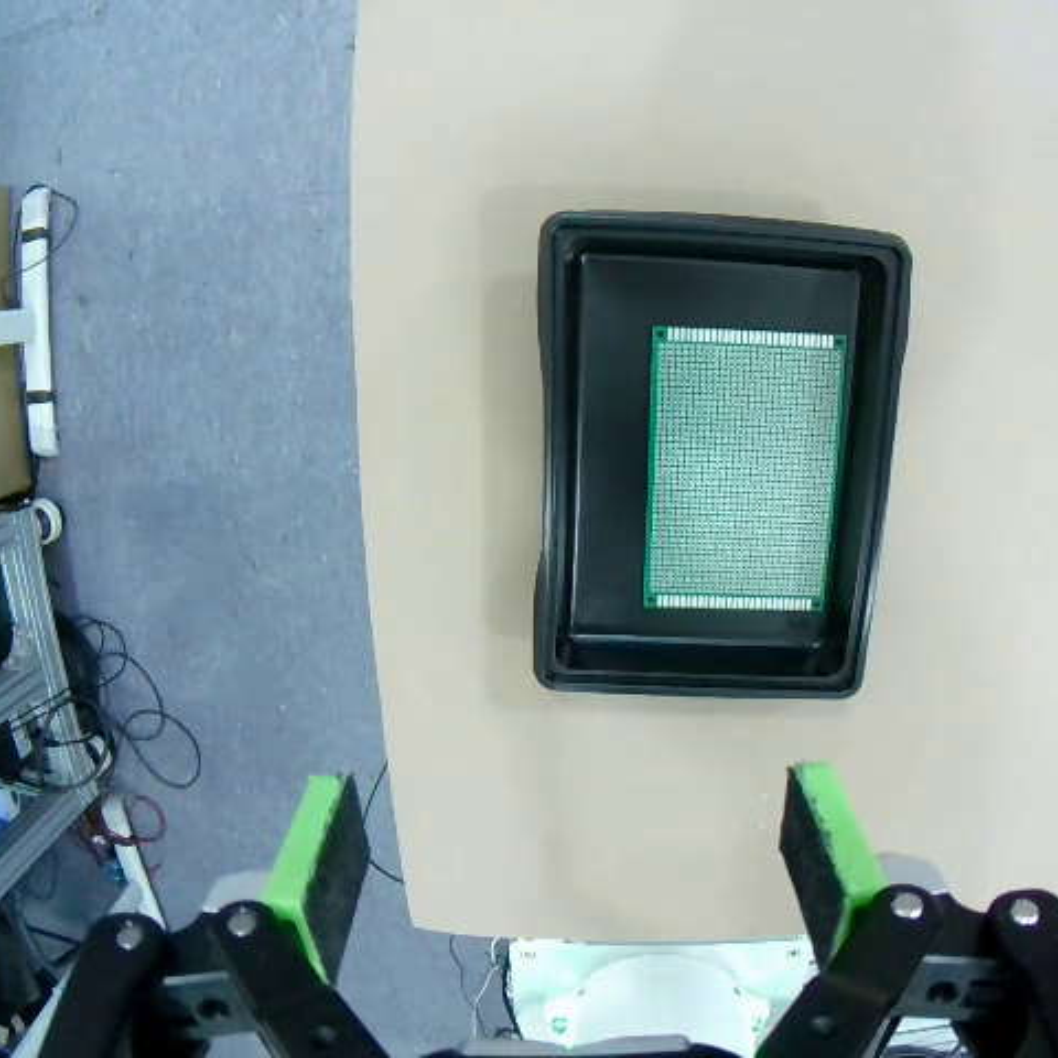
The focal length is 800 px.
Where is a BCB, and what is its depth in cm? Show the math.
Position in the image: (746, 468)
Edge pixels: (741, 609), (751, 329)
Apparent size = √((751 − 741)² + (609 − 329)²) = 280 px
Actual size ≈ 11.7 cm
Distance = focal length × actual size / apparent size = 800 × 11.7 / 280 = 33.4 cm
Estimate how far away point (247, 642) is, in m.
1.362
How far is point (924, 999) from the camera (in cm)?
8.8
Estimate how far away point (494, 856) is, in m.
0.372
